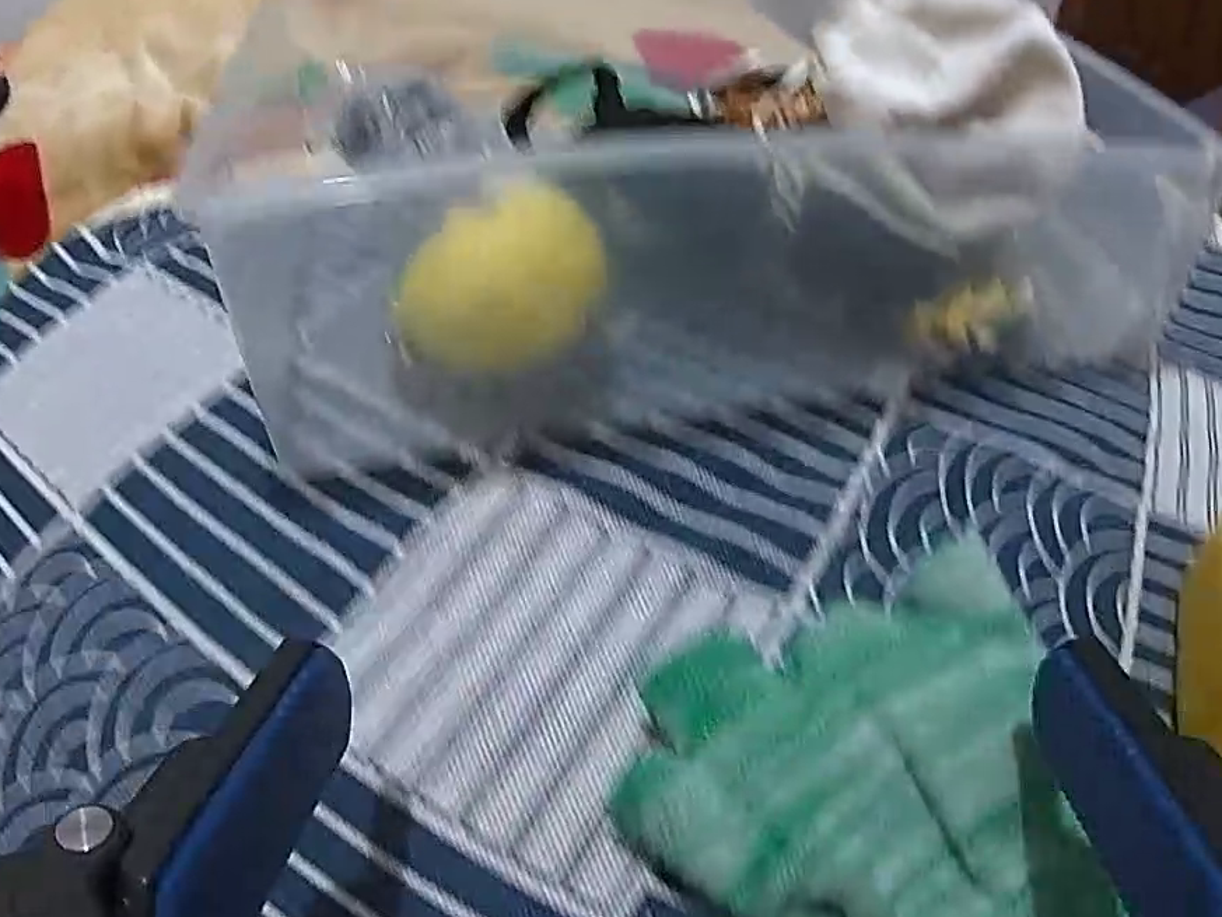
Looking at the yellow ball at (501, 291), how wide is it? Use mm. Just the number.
43

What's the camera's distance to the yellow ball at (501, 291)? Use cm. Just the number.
16.2

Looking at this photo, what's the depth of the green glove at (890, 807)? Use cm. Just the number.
11.2

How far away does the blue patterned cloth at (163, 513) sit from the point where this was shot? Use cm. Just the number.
16.6

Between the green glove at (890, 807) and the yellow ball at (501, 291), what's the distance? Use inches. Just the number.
4.5

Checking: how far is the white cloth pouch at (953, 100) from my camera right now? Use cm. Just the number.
20.9

